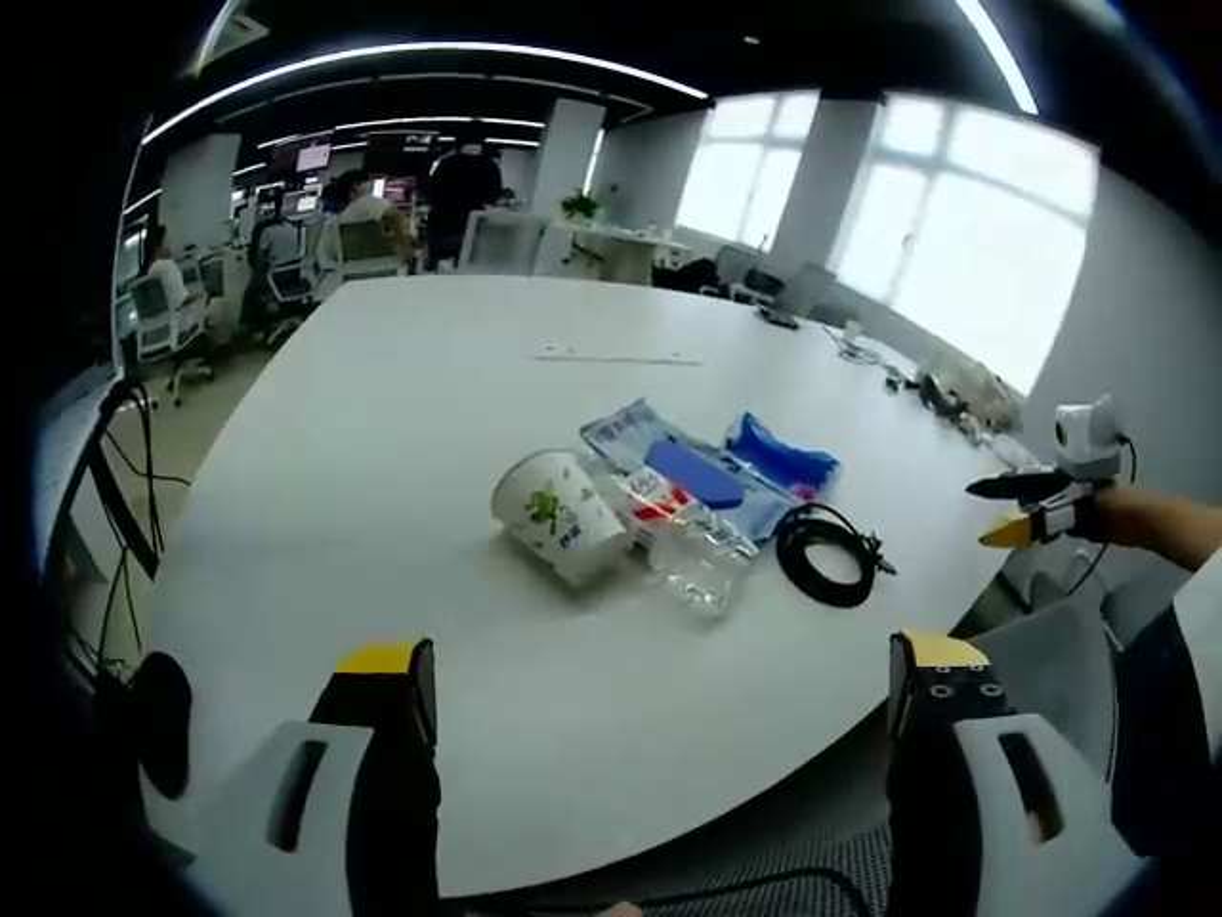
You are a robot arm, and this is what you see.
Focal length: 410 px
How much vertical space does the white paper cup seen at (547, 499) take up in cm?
6.6
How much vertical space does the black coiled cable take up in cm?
1.9
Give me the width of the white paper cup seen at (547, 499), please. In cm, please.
5.8
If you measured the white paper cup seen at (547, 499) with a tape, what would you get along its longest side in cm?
9.2
